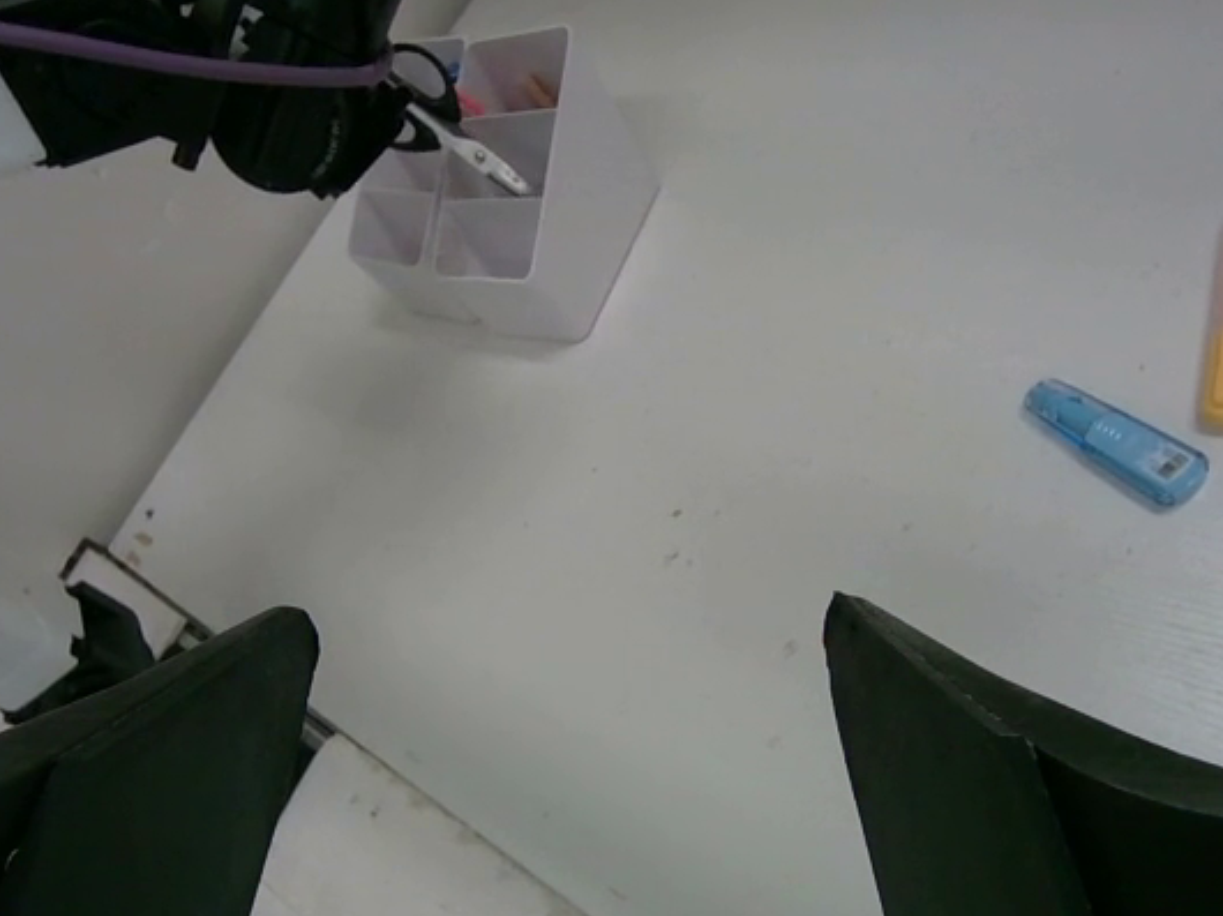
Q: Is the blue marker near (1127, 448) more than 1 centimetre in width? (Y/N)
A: Y
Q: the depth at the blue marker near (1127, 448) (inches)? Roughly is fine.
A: Around 16 inches.
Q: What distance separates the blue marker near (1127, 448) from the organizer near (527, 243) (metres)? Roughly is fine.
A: Straight line: 0.38 metres.
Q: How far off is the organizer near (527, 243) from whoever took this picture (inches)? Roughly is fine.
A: Roughly 24 inches from the viewpoint.
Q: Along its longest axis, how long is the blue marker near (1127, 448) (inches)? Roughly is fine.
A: Roughly 3 inches at its longest.
